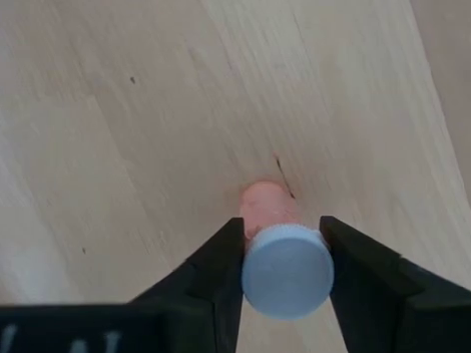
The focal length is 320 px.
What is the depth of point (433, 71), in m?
0.14
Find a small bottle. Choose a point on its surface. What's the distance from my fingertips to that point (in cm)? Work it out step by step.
Where the fingertips would meet: at (286, 228), depth ≈ 10.9 cm
Small bottle: at (289, 268), depth ≈ 8.7 cm
Ahead = object depth − fingertip depth = 8.7 − 10.9 = -2.2 cm
Right of the fingertips ≈ -0.1 cm
Down from the fingertips ≈ 0.7 cm
Distance = √(ahead² + right² + down²) = √((-2.2)² + (-0.1)² + 0.7²) = 2.3 cm
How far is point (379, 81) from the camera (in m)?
0.14
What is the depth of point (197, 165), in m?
0.15
